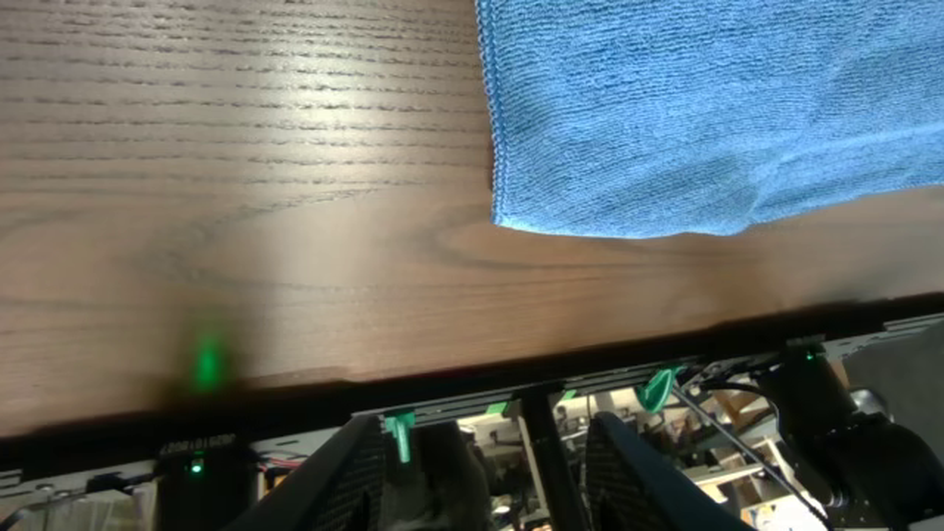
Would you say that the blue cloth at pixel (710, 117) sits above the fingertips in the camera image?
Yes.

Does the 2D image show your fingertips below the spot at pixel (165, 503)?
No.

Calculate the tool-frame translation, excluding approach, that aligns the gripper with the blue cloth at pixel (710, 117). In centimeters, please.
Move 9.6cm to the right and 4.1cm up.

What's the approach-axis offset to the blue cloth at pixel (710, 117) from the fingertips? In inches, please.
Still 5.2in.

